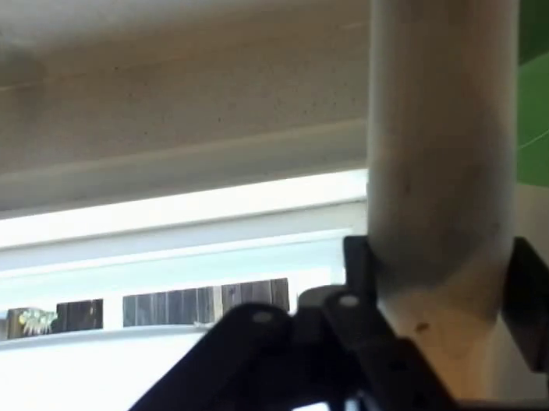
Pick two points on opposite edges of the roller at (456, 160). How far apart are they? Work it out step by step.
Actual size ≈ 3.7 cm
Edge pixels: (368, 159), (515, 162)
Size in the image = √((515 − 368)² + (162 − 159)²) = 147 px
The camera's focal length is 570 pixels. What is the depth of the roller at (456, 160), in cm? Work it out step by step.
Depth = focal length × actual size / size in the image = 570 × 3.7 / 147 = 14.3 cm
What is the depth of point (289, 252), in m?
0.668
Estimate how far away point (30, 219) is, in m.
0.616
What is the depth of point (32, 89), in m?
0.656
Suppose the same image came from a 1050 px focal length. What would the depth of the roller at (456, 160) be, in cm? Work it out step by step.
Depth = focal length × actual size / size in the image = 1050 × 3.7 / 147 = 26.4 cm
